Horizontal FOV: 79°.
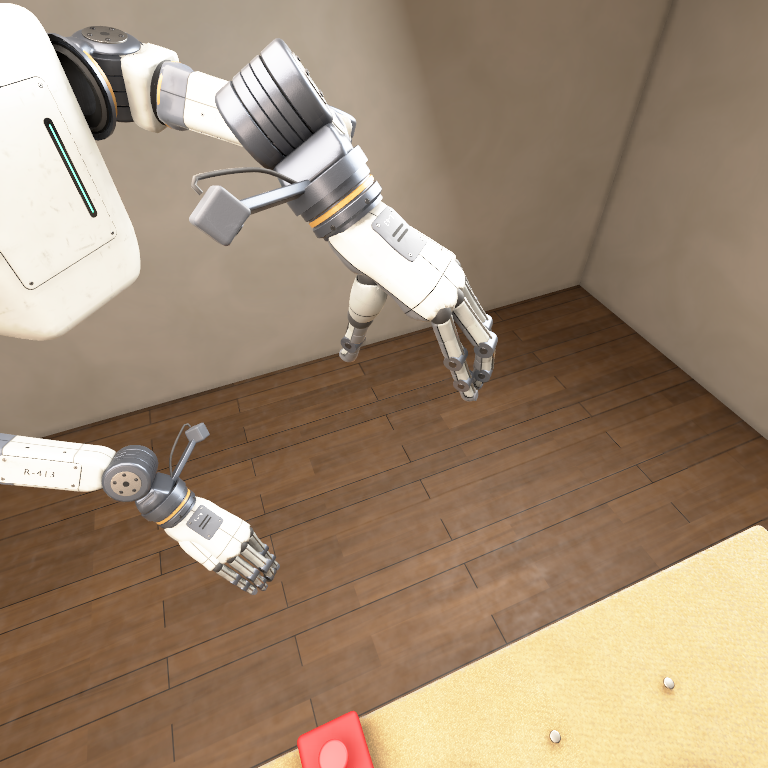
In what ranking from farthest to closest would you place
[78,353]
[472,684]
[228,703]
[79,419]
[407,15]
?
[79,419]
[78,353]
[407,15]
[228,703]
[472,684]

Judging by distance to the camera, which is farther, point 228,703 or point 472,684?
point 228,703

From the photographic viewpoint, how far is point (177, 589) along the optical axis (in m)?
1.57

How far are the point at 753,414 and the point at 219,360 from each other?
2307 mm

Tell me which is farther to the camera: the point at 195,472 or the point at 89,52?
the point at 195,472

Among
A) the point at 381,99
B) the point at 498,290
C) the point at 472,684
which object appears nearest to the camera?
the point at 472,684

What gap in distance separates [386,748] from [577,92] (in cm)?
223.3

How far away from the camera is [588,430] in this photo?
1.99 metres

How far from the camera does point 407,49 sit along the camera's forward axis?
1552 mm

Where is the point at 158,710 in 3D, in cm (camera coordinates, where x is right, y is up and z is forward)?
(-64.6, -93.5, 133.9)

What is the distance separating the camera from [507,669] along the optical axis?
0.74 m

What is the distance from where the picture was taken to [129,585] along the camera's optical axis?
1.58 meters

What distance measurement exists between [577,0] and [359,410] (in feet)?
5.68

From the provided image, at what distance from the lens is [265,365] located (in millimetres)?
2236

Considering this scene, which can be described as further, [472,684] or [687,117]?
[687,117]

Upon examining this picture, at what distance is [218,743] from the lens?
1283 mm

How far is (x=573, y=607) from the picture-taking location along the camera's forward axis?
4.925ft

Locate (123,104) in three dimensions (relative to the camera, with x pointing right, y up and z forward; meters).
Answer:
(-0.318, 0.341, 0.570)

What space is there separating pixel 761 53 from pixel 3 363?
9.475ft

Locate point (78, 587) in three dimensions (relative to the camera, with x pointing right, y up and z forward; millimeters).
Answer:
(-1036, -690, 1585)

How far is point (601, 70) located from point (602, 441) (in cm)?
149.3

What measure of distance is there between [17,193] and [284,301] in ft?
5.14

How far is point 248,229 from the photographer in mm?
1759
